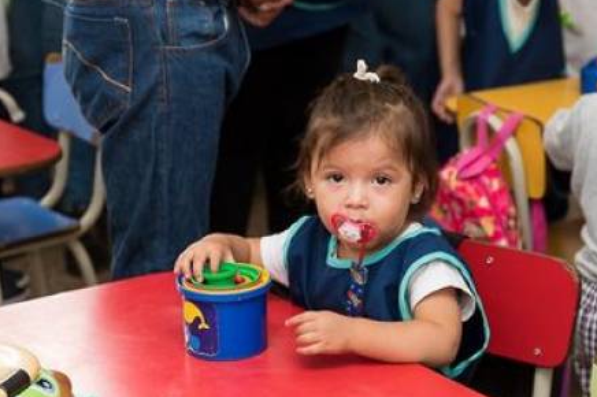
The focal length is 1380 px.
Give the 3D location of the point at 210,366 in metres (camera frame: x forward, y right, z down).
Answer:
(1.79, -0.11, 0.22)

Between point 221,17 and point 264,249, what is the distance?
1.58ft

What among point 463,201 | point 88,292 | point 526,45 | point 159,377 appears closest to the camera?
point 159,377

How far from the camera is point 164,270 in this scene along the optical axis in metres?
2.47

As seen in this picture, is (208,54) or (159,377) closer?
(159,377)

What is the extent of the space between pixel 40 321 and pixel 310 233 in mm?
445

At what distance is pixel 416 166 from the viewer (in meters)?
2.10

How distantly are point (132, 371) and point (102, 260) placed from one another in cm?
304

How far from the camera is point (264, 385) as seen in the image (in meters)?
1.73

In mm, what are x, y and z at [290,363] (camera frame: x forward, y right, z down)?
(1802, -10, 215)

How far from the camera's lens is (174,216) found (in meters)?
2.45

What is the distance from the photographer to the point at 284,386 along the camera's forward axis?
5.66 feet

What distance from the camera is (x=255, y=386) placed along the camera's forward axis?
1726mm

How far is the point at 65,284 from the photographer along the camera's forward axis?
460 centimetres

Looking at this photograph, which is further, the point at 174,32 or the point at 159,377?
the point at 174,32

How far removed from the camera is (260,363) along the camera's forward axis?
71.1 inches

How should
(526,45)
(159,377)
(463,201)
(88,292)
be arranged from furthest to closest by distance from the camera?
(526,45), (463,201), (88,292), (159,377)

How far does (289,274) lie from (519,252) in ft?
1.18

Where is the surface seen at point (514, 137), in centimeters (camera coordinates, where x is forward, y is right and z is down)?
(299, 47, -13)

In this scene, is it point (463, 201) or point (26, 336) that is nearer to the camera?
point (26, 336)

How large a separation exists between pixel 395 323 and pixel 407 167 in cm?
33

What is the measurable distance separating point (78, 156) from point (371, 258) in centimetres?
259

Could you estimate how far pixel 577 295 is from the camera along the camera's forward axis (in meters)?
2.03
